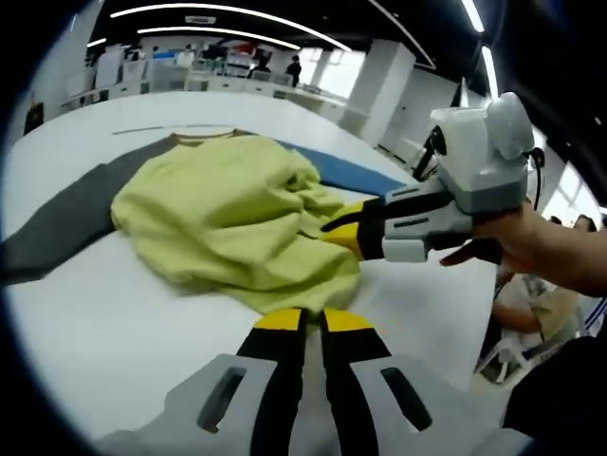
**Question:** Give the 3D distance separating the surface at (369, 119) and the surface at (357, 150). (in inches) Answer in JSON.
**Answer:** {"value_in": 152.2}

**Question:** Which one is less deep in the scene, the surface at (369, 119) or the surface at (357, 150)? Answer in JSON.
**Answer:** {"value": "surface at (357, 150)"}

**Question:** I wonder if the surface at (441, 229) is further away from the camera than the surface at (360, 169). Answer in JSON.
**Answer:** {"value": false}

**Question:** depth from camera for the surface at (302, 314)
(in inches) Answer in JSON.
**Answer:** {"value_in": 4.2}

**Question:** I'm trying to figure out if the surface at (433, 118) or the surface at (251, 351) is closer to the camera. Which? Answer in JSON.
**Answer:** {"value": "surface at (251, 351)"}

